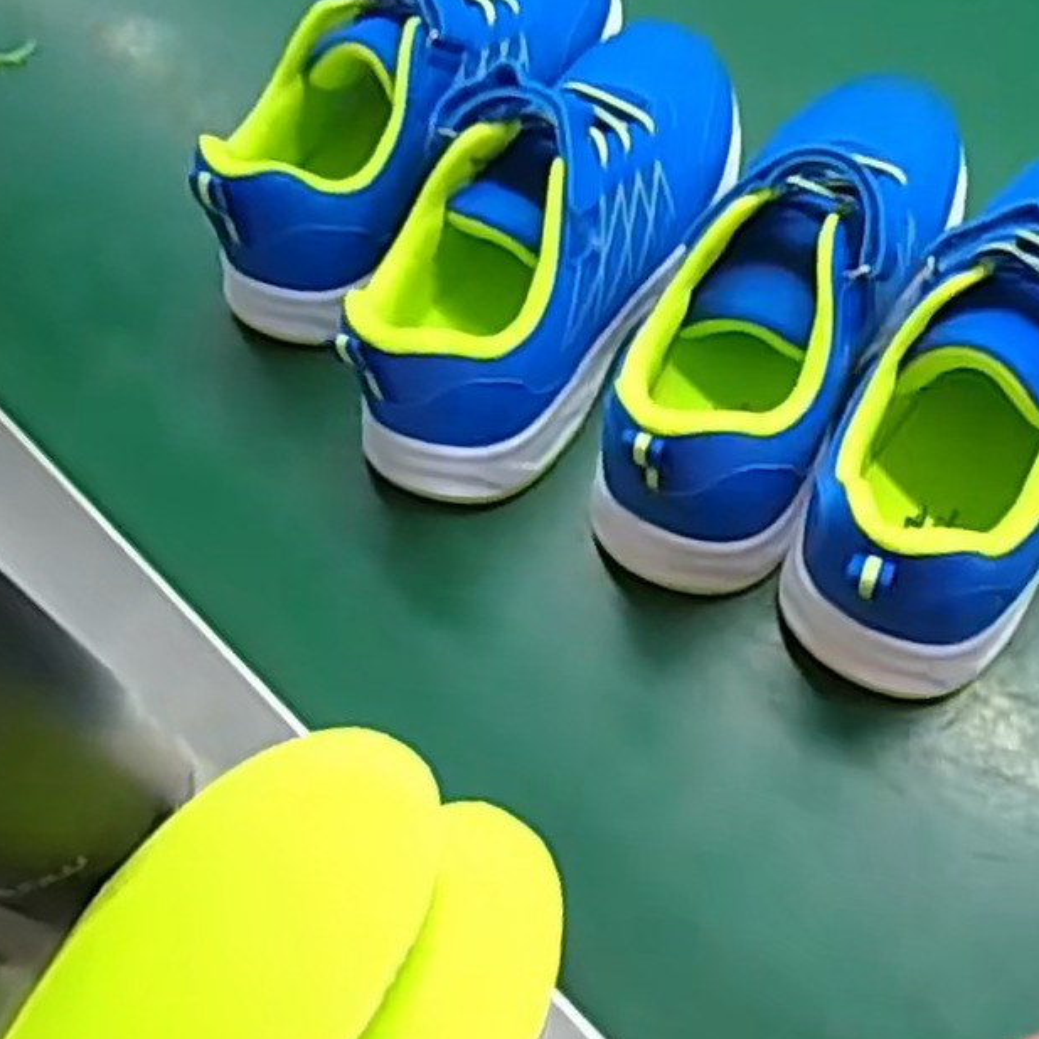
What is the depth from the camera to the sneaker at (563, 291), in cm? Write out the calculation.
Edge pixels: (687, 29), (385, 482)
Actual size across the view ≈ 21.3 cm
Size in pixels = √((687 − 385)² + (482 − 29)²) = 544 px
Focal length ≈ 1170 px
Distance = focal length × actual size ÷ size in pixels = 1170 × 21.3 ÷ 544 = 45.8 cm
